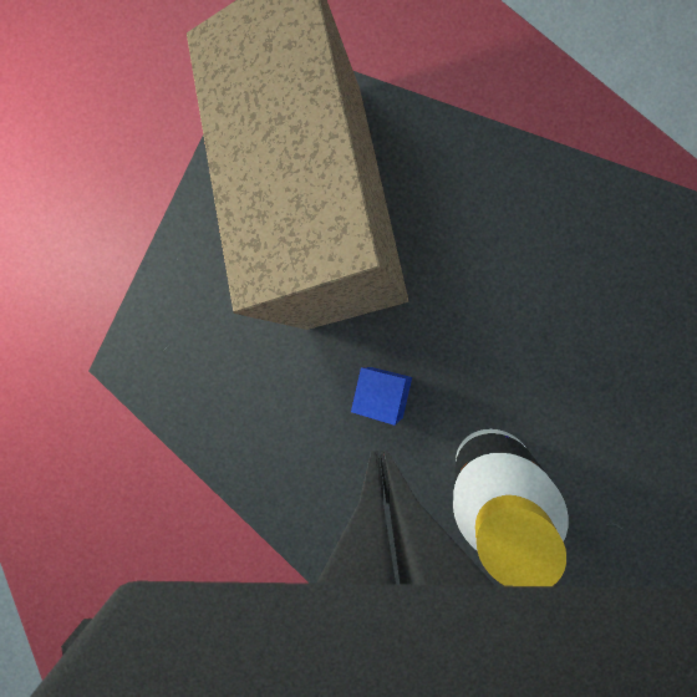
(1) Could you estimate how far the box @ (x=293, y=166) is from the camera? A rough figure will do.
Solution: About 0.18 metres
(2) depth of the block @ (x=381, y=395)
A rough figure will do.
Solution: About 0.22 metres
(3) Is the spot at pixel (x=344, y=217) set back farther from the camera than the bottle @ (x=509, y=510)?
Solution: Yes
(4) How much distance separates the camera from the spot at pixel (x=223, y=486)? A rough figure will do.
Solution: About 0.30 metres
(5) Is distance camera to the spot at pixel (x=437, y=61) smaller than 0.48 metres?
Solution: Yes
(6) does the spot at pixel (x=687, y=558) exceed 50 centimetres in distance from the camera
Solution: No
